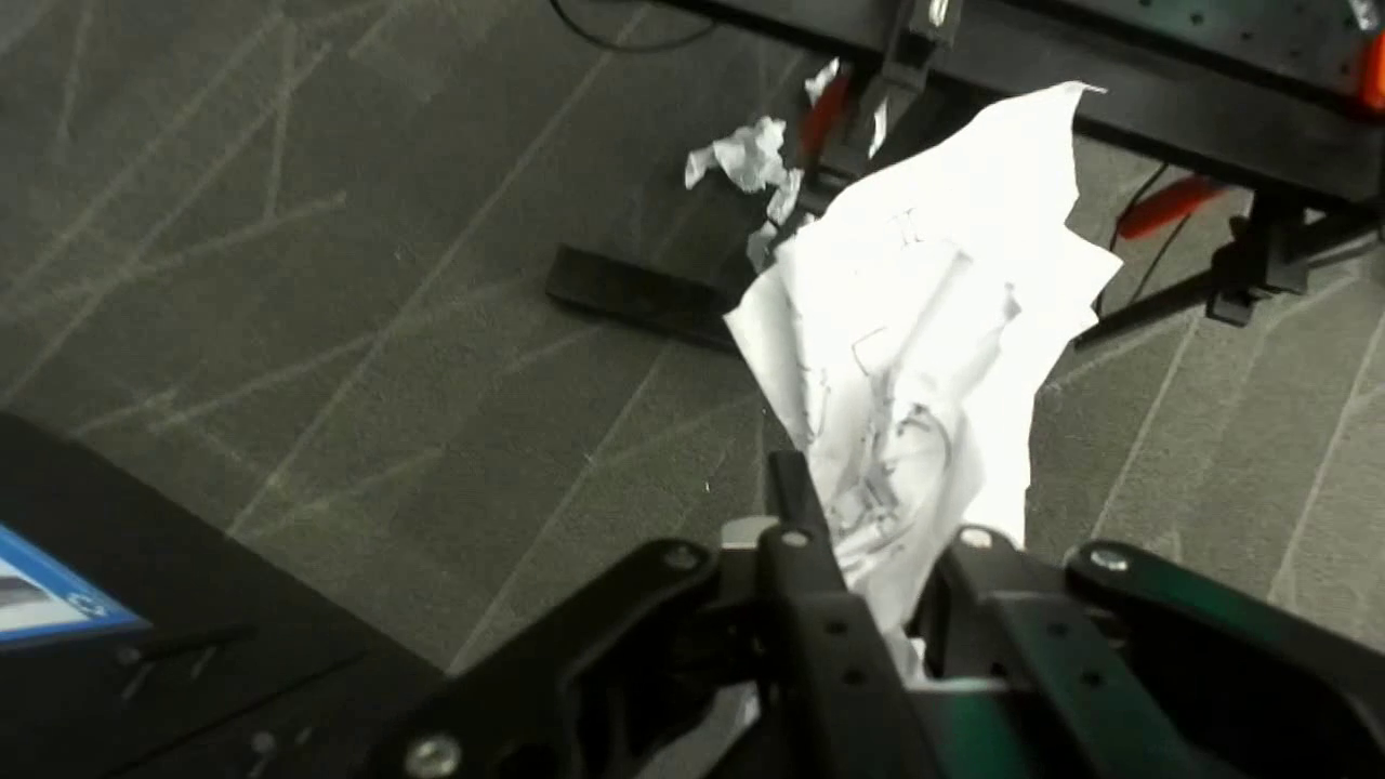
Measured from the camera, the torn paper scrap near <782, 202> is 1124 millimetres away.
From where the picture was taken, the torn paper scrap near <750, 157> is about 1123 millimetres away.
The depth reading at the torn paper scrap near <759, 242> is 1117 millimetres.
